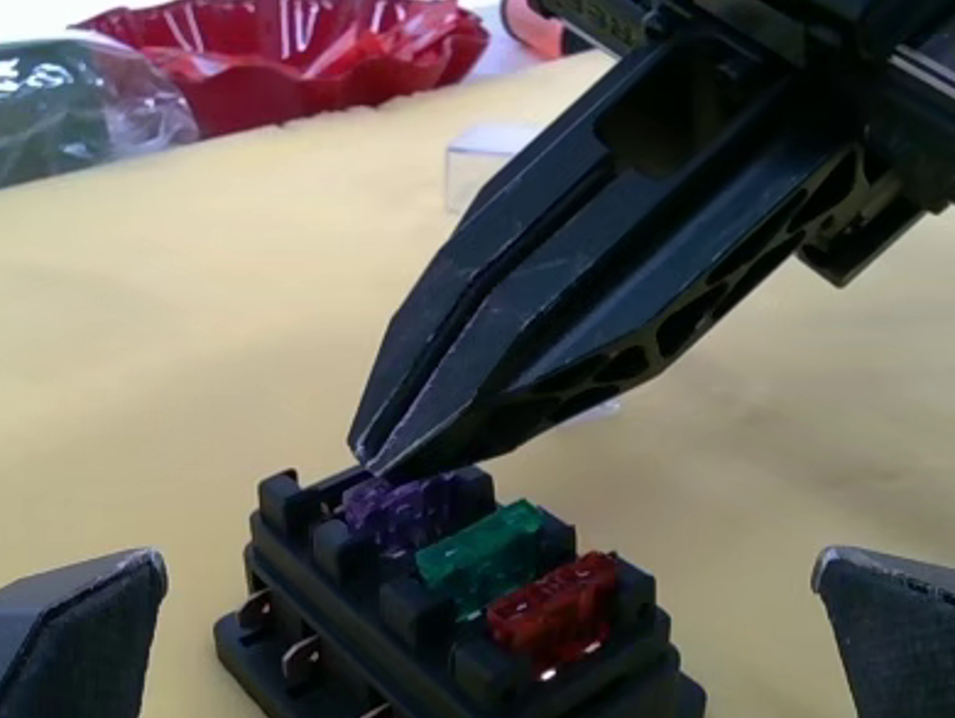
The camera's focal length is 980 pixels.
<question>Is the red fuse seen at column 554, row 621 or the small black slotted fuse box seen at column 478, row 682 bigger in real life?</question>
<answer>small black slotted fuse box</answer>
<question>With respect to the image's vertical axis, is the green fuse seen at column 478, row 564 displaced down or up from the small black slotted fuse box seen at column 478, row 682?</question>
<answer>up</answer>
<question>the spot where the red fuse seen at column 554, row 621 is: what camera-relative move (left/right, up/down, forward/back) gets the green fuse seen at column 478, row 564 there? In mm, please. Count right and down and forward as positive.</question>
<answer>9, 7, -6</answer>
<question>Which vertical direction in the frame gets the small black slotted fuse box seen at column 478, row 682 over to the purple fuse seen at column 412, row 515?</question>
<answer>up</answer>
